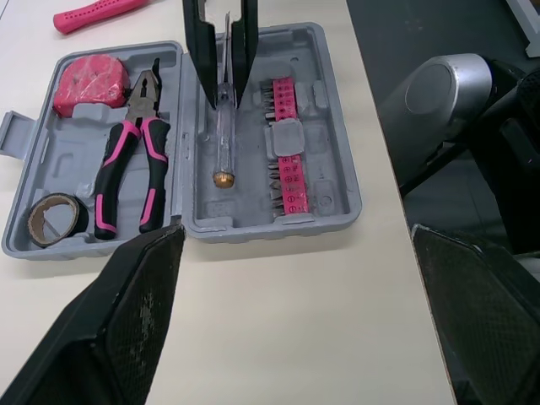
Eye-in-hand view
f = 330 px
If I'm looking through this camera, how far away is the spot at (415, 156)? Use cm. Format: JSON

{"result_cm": 40}

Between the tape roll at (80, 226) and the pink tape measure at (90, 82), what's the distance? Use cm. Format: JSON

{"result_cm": 13}

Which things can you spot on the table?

An open grey case, pliers, a clear-handled screwdriver, a tape roll, a pink strip of bits, a rounded pinkish-red object and a pink handle.

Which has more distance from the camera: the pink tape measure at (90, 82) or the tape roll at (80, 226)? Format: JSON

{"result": "pink tape measure"}

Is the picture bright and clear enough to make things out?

Yes, the scene is evenly lit and mostly clear, though slightly soft in the fine details.

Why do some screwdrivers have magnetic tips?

To hold steel screws in place

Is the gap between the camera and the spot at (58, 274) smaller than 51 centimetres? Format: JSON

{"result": true}

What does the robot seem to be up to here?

It seems to be picking up a clear-handled screwdriver from an open case or putting it in.

